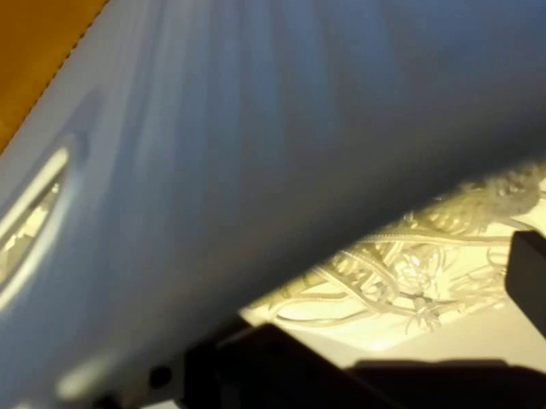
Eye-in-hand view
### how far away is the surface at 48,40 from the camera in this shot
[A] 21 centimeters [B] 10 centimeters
[A]

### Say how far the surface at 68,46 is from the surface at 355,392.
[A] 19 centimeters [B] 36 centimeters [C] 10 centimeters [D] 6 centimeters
[A]

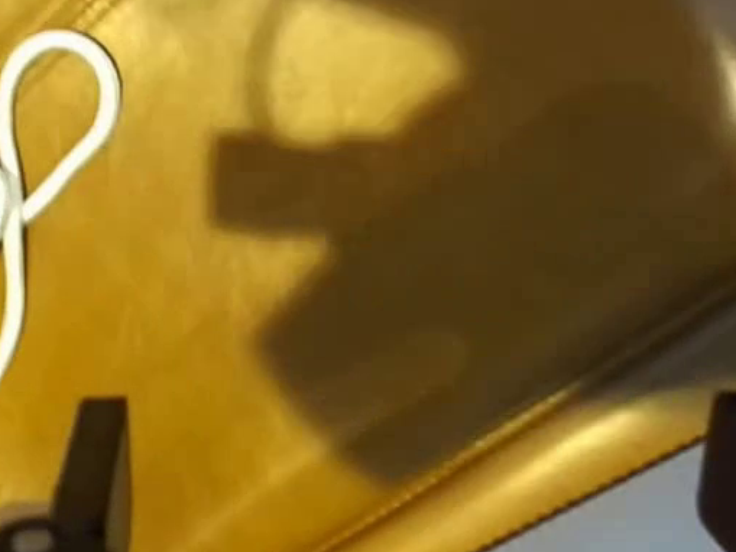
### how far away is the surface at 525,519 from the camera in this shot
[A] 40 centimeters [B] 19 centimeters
[A]

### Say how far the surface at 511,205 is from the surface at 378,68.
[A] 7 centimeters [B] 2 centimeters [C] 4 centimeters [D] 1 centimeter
[A]

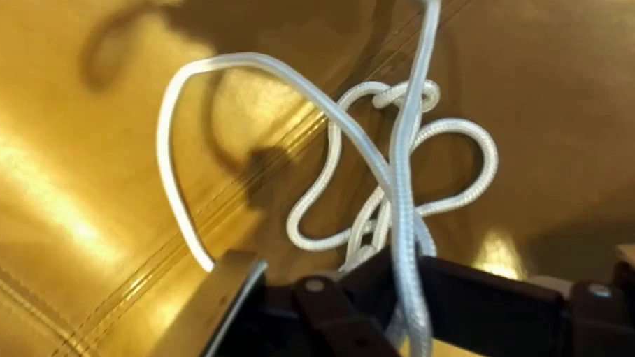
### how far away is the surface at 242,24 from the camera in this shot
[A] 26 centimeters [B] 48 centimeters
[A]

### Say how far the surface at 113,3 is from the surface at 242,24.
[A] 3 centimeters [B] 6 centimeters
[B]

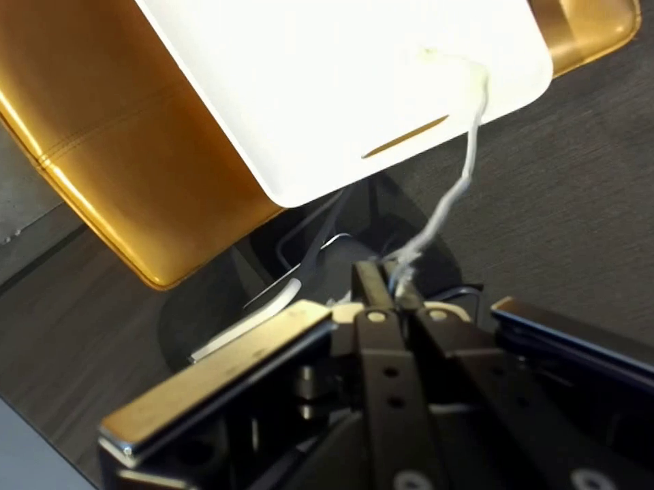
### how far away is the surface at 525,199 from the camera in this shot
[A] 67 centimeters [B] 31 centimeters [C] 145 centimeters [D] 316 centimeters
[C]

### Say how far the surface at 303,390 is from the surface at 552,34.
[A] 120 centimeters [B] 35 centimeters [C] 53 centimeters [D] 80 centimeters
[C]

